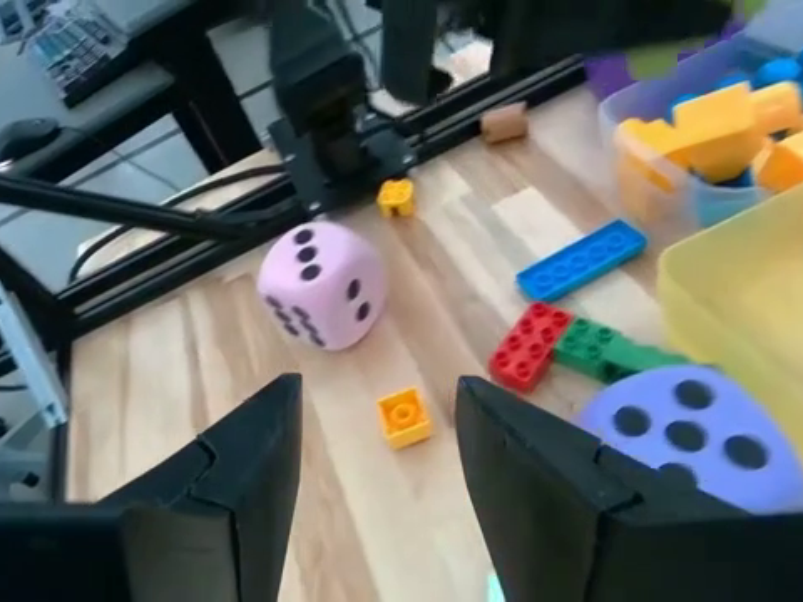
which is narrower irl: the pink die or the small yellow block at pixel <402, 412>?
The small yellow block.

For the blue block at pixel <614, 244> to end up horizontally centred in the image, which way sideways does it need to move?
Left.

Where is the pink die relative to the blue block at pixel <614, 244> in the image, left or right?
Left.

The red block at pixel <521, 360> is where the pink die has to end up. Which way does it move, left or right?
Right.

To be placed on the small yellow block at pixel <402, 412>, does the blue block at pixel <614, 244> have to go down or up in the frame?
Down.

From the pink die at pixel <320, 273> to the small yellow block at pixel <402, 412>: what is the 3D move in camera-relative left/right, up/down and forward/back?
59 mm right, 100 mm down, 28 mm back.

To land on the red block at pixel <521, 360>, should the blue block at pixel <614, 244> move up or down on screen?
Down.

